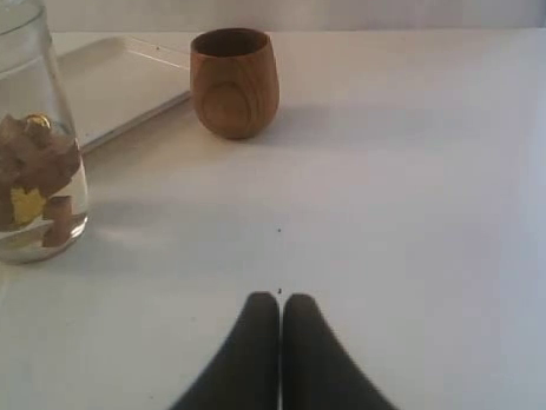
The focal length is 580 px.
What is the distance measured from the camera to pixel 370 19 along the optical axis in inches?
28.82

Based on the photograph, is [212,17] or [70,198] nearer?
[70,198]

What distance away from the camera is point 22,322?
0.35 metres

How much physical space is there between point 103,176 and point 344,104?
9.56 inches

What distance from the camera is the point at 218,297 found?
1.179 feet

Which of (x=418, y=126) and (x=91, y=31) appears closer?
(x=418, y=126)

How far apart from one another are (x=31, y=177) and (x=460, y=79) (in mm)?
439

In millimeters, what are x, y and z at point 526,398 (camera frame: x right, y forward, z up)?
(128, 297, -98)

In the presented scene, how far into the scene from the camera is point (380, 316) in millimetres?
343

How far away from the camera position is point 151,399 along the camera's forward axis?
0.30m

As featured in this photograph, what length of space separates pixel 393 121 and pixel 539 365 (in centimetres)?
27.9

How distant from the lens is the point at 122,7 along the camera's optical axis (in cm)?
74.5

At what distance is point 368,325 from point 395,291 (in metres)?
0.04

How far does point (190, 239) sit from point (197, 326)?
0.273 ft

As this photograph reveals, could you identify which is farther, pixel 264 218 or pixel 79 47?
pixel 79 47

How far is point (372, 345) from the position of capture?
32.5 centimetres

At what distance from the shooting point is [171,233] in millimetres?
413

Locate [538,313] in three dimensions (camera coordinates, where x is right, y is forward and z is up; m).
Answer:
(0.155, 0.343, -0.064)

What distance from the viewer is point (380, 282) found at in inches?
14.44

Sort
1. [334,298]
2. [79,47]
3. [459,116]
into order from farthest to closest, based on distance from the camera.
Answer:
[79,47] > [459,116] > [334,298]

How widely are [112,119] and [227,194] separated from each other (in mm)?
171

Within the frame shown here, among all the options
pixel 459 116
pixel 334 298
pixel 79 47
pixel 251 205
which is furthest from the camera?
pixel 79 47

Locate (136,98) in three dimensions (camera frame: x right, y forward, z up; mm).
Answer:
(-139, 591, 109)
